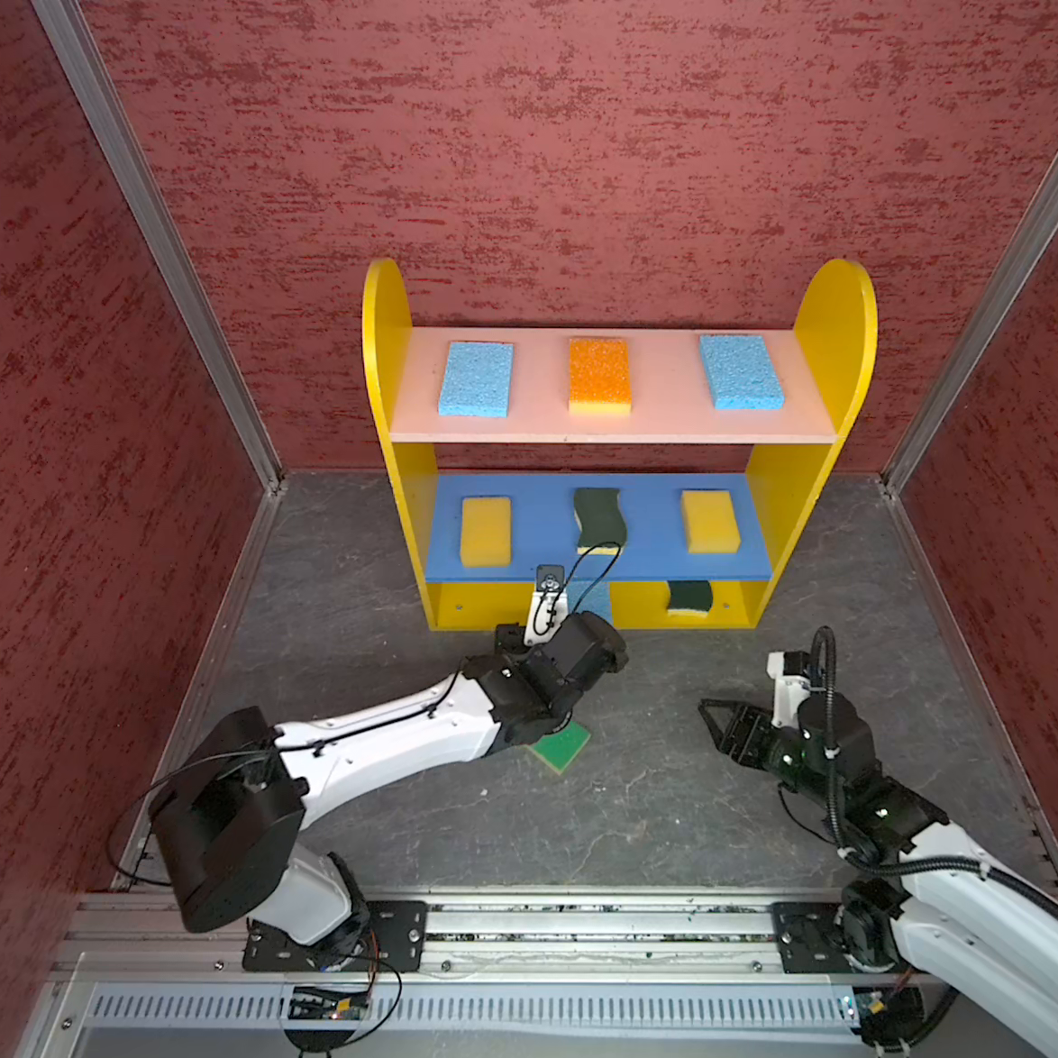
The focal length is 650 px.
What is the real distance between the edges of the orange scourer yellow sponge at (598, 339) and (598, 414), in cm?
11.2
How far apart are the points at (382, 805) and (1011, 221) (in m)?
1.17
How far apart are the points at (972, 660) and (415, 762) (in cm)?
94.1
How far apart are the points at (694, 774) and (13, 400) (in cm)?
90.8
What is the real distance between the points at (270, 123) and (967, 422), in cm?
110.5
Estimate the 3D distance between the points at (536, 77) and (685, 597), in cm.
72.2
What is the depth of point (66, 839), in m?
0.76
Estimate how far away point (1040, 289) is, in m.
0.91
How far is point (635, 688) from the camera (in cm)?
96.2
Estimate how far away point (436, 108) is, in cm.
78.9
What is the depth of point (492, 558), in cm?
91.1
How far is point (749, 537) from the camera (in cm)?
94.8
